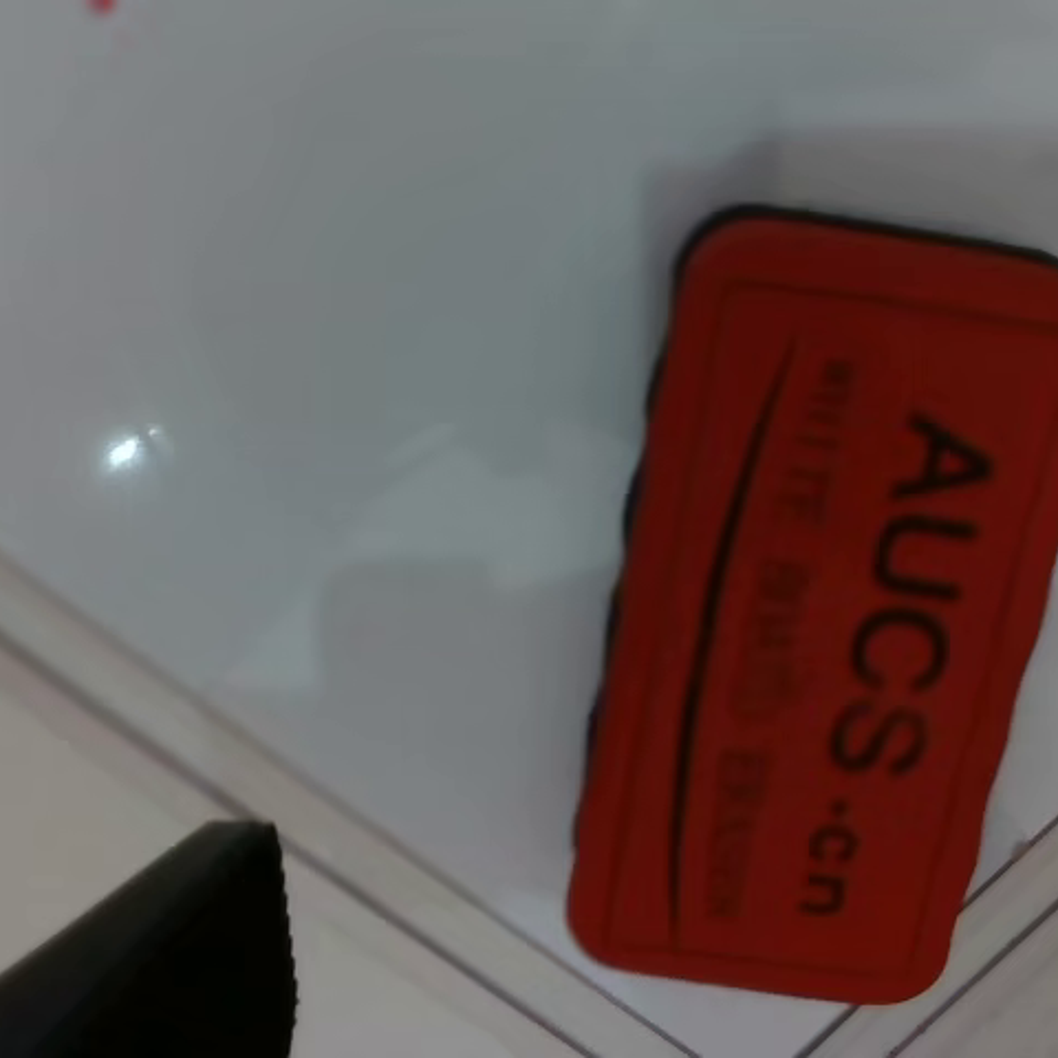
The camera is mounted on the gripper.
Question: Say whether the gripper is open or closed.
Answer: I can't tell for sure, because only one dark finger tip is visible at the lower left.

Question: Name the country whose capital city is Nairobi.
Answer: Nairobi is the capital of Kenya.

Question: What's the end-to-end length of the eraser seen at x=845, y=598? Answer in a sentence.
Answer: The estimated length of the eraser seen at x=845, y=598 is 11.0 cm.

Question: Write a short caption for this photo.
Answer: A red AUCS.cn eraser rests on a glossy whiteboard near its corner.

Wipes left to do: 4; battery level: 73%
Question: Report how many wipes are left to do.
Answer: There are 4 wipes left to do.

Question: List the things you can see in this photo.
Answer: I can see a red eraser with black lettering, a glossy white board with a pale frame, a small red mark and a dark gripper tip.

Question: Grasp planning: width of the eraser seen at x=845, y=598? Answer in a sentence.
Answer: Edge to edge, the eraser seen at x=845, y=598 spans 5.5 cm.

